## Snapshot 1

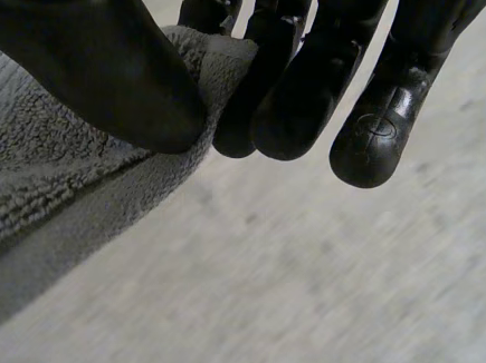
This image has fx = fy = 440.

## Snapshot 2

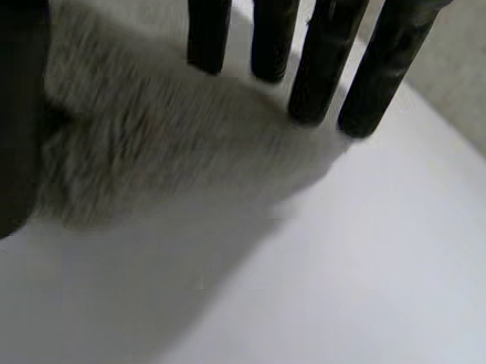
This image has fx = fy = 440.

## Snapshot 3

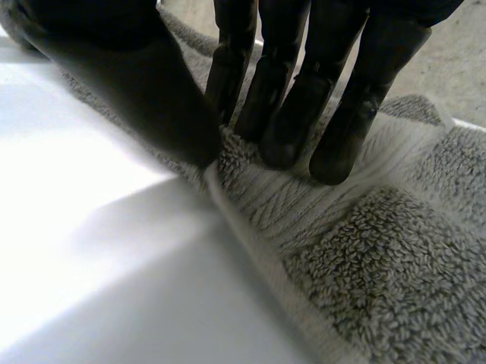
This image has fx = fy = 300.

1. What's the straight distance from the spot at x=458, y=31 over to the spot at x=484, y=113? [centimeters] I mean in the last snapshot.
about 13.9cm
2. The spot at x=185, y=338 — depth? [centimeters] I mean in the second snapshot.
about 25.2cm
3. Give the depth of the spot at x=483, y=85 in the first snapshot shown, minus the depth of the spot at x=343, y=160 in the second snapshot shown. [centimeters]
25.7cm
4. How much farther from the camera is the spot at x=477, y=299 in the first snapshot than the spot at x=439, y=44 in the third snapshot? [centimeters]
12.7cm
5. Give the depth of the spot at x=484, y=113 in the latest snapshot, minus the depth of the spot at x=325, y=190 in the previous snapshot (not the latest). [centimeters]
10.4cm
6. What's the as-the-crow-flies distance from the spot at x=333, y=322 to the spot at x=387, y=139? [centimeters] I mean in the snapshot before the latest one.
about 24.1cm
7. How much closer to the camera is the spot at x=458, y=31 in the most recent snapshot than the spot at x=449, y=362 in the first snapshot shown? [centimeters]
12.1cm
